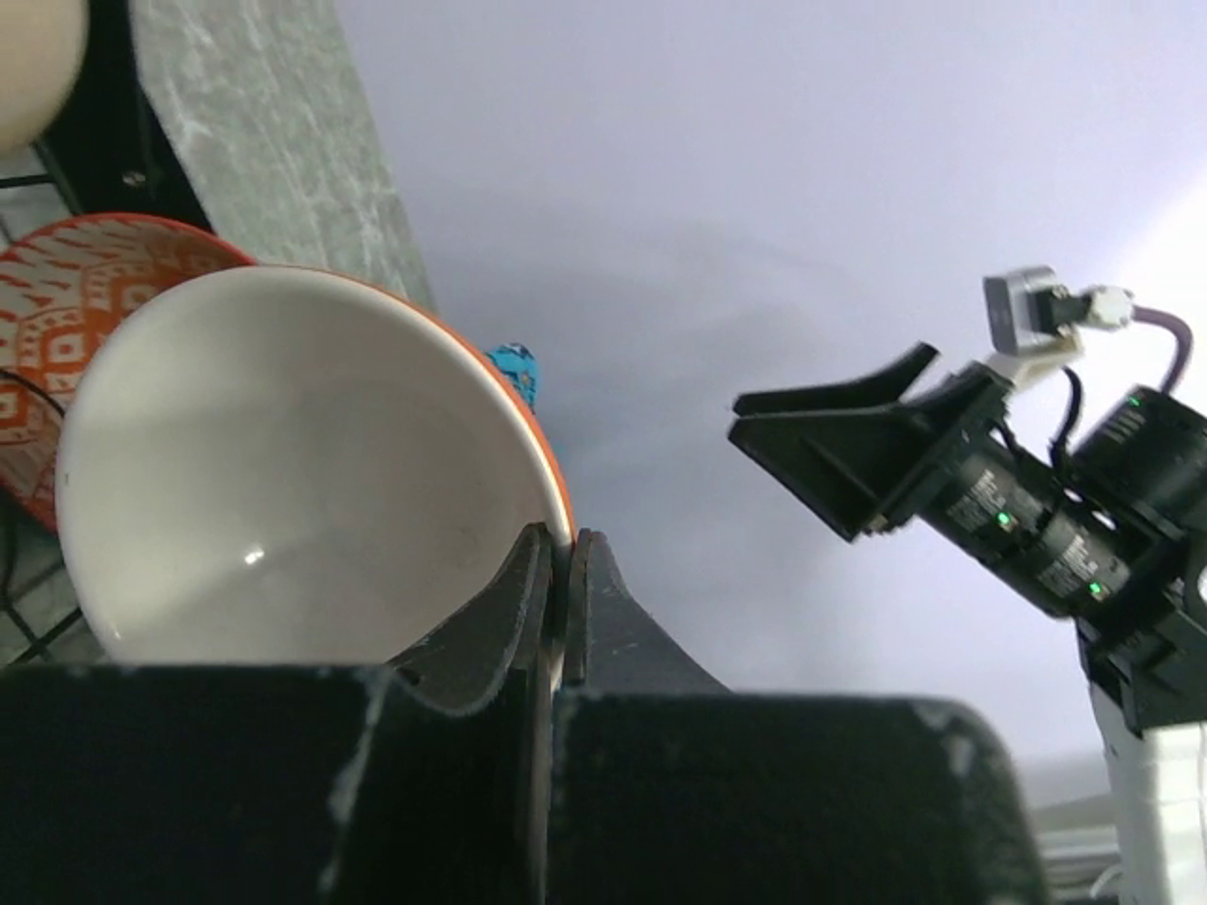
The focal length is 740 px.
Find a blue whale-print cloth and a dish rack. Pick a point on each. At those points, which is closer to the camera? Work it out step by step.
Blue whale-print cloth: pixel (513, 359), depth ~ 61.5 cm
Dish rack: pixel (102, 159), depth ~ 25.3 cm
Compare the depths: 25.3 < 61.5
Closer to the camera: dish rack
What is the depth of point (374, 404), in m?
0.161
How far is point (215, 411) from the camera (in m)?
0.157
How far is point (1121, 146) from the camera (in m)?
0.577
